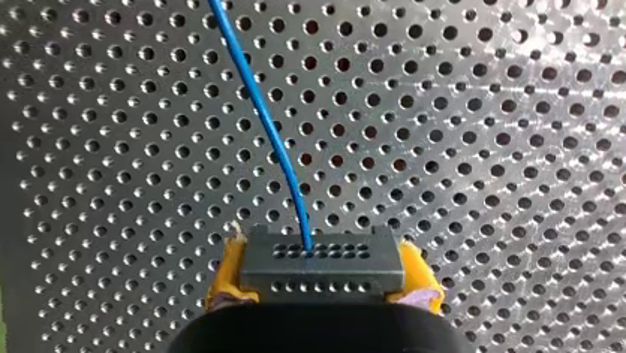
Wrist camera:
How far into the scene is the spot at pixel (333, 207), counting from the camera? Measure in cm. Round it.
roughly 30 cm

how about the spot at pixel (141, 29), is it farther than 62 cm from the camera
no

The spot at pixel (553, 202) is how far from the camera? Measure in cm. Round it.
roughly 29 cm

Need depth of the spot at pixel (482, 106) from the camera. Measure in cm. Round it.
roughly 27 cm

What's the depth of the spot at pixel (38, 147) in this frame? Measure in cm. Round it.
roughly 30 cm

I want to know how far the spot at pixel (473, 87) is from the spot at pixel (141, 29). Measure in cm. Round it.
roughly 20 cm

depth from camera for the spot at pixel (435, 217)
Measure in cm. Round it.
roughly 29 cm

